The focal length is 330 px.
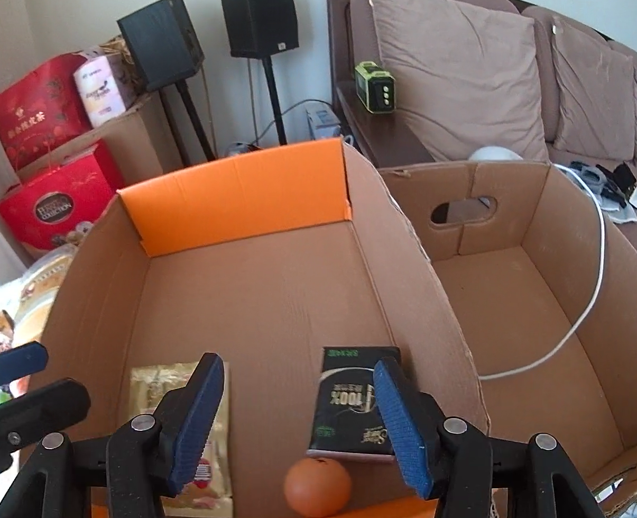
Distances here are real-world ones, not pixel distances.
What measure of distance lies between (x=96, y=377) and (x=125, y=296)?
0.313ft

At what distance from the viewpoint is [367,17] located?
69.6 cm

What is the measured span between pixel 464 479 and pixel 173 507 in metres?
0.201

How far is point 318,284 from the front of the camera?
0.957 ft

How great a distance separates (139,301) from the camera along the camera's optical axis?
0.295 metres

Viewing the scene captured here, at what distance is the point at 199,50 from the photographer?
66.7 centimetres

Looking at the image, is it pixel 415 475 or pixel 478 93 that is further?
pixel 478 93

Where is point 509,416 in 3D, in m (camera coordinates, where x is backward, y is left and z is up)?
(-0.252, -0.191, -0.150)

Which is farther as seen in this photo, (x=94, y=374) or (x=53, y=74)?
(x=53, y=74)

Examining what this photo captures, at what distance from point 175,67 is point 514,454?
846 millimetres

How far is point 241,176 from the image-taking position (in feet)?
0.987

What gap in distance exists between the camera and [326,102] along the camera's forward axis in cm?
99.5

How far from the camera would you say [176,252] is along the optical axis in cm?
34.3

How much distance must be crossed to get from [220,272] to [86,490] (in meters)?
0.268

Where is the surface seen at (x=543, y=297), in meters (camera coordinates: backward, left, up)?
(-0.346, -0.291, -0.044)

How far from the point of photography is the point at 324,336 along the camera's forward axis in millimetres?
253

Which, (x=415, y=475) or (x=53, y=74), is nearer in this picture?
(x=415, y=475)
